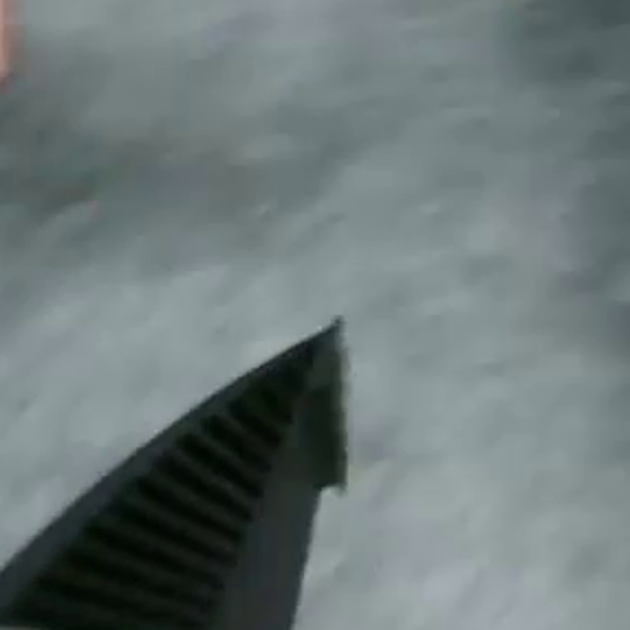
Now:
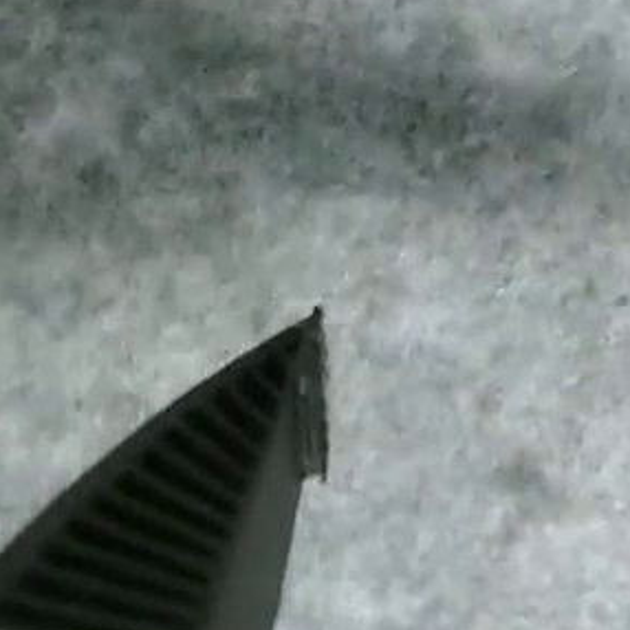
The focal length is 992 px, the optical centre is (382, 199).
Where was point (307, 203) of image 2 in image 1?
[148, 287]
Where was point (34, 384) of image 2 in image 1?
out of view
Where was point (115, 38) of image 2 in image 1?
out of view
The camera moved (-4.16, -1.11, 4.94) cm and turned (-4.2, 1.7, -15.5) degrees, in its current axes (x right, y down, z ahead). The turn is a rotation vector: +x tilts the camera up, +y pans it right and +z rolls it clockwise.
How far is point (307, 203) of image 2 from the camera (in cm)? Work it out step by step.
Match in image 1: (148, 287)
Lens distortion: small
Corrected for the turn = (148, 287) rotated by (4.2, -1.7, 15.5) degrees = (112, 145)
Shift in x = 112 - 307 = -195 px
Pixels from centre = 112 - 382 = -270 px
Depth = (focal length * move right - pixels from centre * move ahead) / shift = (992 * (-4.16) - (-270) * 4.94) / (-195) = (-4126.72 - (-1333.8)) / (-195) = -2792.92 / (-195) = 14.3 cm
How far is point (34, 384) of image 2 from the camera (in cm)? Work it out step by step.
Match in image 1: out of view, so can't triangulate
Depth by eye ~ 14.3 cm
